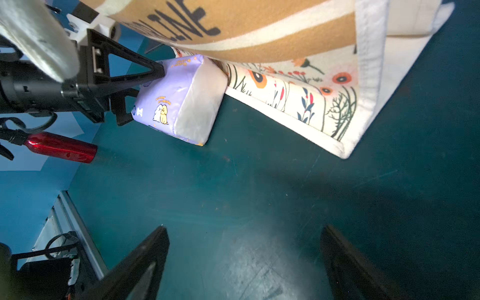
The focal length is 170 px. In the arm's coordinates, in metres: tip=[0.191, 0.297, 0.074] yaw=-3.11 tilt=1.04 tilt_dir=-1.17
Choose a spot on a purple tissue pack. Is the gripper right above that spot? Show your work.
Purple tissue pack: at (177, 103)
Going straight down, the gripper lands at: (285, 240)
Offset right in the picture ≈ -0.092 m
Offset up in the picture ≈ 0.133 m
Picture right, in the arm's axes = (cos(yaw), sin(yaw)) = (cos(-3.11), sin(-3.11)) = (-1.000, -0.032)
Picture up, in the arm's axes = (-sin(yaw), cos(yaw)) = (0.032, -1.000)
Move = offset right × picture right + offset up × picture up = -0.092 × (-1.000, -0.032) + 0.133 × (0.032, -1.000) = (0.096, -0.130) m
Goal = tip + move = (0.191, 0.297) + (0.096, -0.130) = (0.287, 0.167) m
Length of the move = √(0.096² + (-0.130)²) = 0.162 m
Lined up (within 0.02 m)? 0.162 ≥ 0.02, so no
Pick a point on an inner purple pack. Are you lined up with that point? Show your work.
Inner purple pack: at (157, 106)
Going straight down, the gripper lands at: (285, 240)
Offset right in the picture ≈ -0.127 m
Offset up in the picture ≈ 0.140 m
Picture right, in the arm's axes = (cos(yaw), sin(yaw)) = (cos(-3.11), sin(-3.11)) = (-1.000, -0.032)
Picture up, in the arm's axes = (-sin(yaw), cos(yaw)) = (0.032, -1.000)
Move = offset right × picture right + offset up × picture up = -0.127 × (-1.000, -0.032) + 0.140 × (0.032, -1.000) = (0.131, -0.136) m
Goal = tip + move = (0.191, 0.297) + (0.131, -0.136) = (0.322, 0.161) m
Length of the move = √(0.131² + (-0.136)²) = 0.189 m
Lined up (within 0.02 m)? 0.189 ≥ 0.02, so no
